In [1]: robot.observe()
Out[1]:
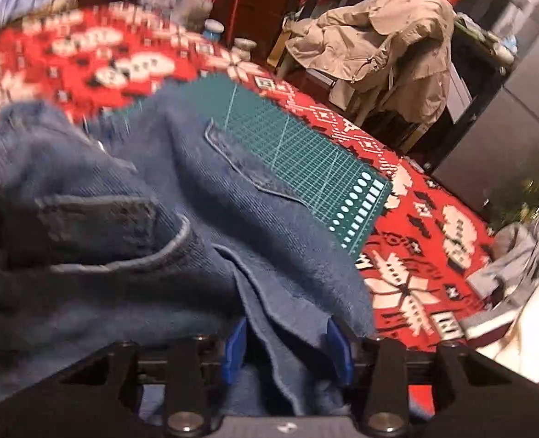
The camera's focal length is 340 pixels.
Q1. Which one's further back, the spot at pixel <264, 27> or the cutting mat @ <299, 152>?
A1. spot at pixel <264, 27>

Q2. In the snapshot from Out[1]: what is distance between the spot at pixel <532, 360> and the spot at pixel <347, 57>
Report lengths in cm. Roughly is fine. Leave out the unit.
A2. 100

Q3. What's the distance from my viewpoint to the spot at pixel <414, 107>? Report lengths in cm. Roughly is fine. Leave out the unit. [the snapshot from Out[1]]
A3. 111

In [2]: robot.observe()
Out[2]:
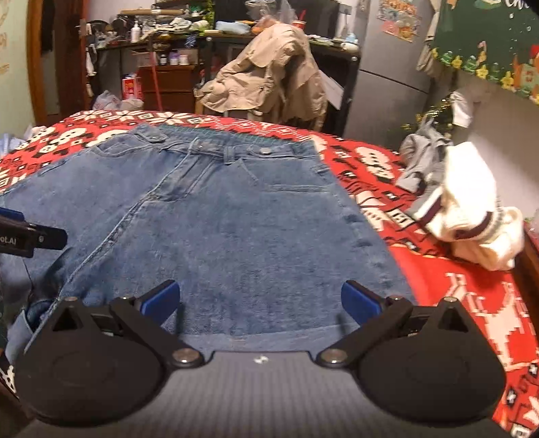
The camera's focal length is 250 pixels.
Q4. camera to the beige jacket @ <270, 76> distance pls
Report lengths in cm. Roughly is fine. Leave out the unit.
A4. 93

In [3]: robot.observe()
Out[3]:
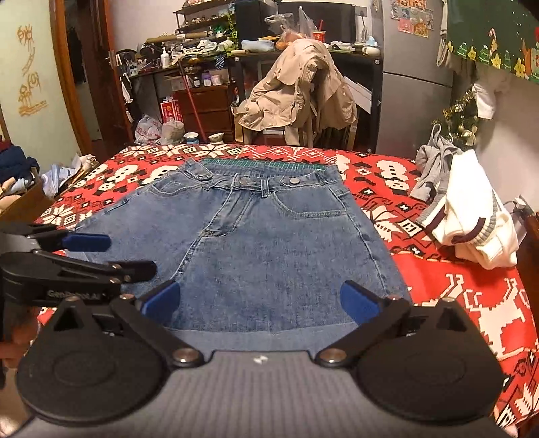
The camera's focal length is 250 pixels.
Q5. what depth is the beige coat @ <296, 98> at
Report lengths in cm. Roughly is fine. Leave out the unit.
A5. 100

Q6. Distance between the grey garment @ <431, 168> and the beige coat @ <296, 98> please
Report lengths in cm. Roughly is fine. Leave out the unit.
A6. 79

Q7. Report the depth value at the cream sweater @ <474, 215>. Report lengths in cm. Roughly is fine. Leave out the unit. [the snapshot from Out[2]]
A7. 21

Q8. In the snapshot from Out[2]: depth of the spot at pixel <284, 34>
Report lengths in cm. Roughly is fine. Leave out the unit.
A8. 86

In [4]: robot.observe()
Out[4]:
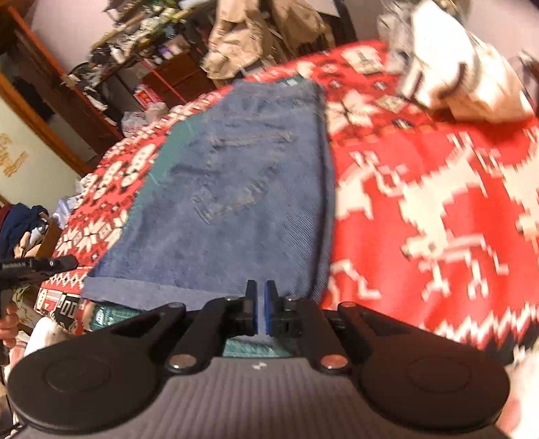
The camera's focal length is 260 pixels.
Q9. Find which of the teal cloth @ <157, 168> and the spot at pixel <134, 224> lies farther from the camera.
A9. teal cloth @ <157, 168>

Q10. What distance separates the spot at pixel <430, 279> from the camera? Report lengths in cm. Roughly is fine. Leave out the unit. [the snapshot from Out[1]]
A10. 34

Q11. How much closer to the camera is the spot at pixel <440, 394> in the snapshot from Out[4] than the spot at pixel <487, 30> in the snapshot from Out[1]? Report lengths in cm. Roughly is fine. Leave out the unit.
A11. 138

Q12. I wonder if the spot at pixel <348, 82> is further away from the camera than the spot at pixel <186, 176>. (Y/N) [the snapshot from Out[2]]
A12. Y

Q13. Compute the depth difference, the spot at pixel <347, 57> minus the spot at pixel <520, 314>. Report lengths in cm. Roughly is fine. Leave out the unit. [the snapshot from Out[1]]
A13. 72

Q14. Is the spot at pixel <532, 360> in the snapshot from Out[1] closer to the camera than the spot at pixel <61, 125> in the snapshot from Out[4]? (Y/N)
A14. Y

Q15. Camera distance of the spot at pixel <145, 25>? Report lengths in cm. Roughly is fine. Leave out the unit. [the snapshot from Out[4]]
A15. 136

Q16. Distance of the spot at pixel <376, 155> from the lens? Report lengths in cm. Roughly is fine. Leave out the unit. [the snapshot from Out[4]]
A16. 24

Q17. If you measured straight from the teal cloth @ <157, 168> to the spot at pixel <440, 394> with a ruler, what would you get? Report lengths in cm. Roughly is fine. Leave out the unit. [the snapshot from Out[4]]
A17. 48

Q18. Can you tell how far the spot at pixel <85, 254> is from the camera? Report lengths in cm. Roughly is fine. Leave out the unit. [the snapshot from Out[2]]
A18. 17

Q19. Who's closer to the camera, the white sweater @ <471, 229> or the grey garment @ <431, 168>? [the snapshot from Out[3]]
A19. white sweater

